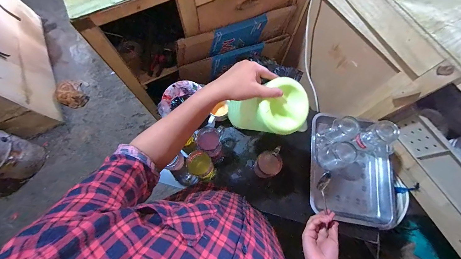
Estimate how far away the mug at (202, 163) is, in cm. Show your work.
Opposite edges: (200, 150), (200, 178)
Real size ≈ 9.2 cm
Apparent size = 178 − 150 = 28 px
Focal length ≈ 200 px
Depth = focal length × real size / apparent size = 200 × 9.2 / 28 = 65.7 cm
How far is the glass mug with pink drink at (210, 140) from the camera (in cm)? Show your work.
Opposite edges: (211, 127), (211, 157)
Real size ≈ 10.0 cm
Apparent size = 157 − 127 = 30 px
Depth = focal length × real size / apparent size = 200 × 10.0 / 30 = 66.7 cm
